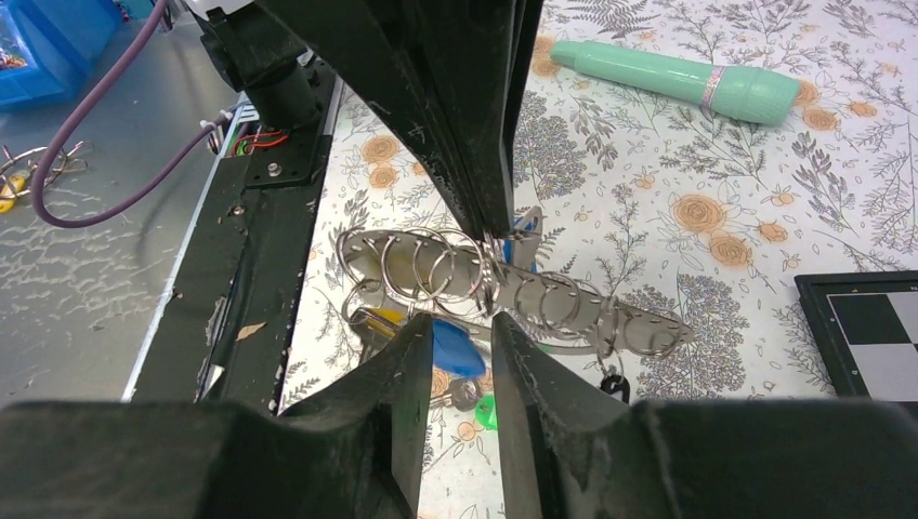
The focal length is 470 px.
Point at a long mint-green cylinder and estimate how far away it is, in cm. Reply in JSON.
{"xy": [753, 97], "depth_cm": 40.1}
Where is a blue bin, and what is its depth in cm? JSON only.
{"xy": [55, 31], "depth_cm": 58.4}
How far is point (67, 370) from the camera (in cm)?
38.5
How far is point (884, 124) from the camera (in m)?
0.405
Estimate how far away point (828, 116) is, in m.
0.420
